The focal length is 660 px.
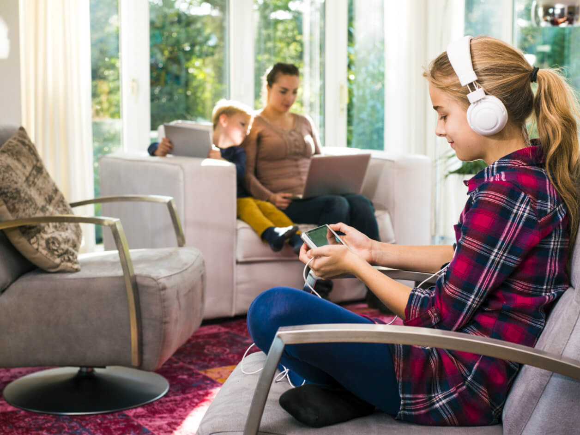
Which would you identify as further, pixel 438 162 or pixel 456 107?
pixel 438 162

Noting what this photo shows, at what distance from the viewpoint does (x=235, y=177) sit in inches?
105

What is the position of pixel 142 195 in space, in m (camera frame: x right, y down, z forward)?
(-0.61, -0.09, 2.72)

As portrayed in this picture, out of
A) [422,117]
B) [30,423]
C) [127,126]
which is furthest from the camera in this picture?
[422,117]

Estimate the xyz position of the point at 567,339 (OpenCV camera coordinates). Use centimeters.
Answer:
(41, 18, 97)

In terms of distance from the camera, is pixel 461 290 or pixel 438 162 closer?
pixel 461 290

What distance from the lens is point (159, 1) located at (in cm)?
403

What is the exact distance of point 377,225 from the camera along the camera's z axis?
9.71ft

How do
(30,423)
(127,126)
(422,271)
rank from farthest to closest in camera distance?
(127,126) > (30,423) > (422,271)

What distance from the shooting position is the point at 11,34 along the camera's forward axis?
273 cm

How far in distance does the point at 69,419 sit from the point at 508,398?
127 cm

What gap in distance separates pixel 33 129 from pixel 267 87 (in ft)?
4.15

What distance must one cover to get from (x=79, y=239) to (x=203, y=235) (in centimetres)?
58

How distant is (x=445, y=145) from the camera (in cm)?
459

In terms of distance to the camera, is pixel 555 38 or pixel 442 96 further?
pixel 555 38

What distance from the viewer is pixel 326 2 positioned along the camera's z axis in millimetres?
4656

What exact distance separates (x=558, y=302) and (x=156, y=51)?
347 cm

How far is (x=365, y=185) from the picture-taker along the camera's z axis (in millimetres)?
3250

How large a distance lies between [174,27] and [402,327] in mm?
3593

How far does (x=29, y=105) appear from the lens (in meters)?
3.42

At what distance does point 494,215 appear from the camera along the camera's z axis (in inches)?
39.6

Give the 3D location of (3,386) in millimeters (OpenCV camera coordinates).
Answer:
(-900, 529, 2078)

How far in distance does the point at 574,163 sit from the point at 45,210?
5.05 ft
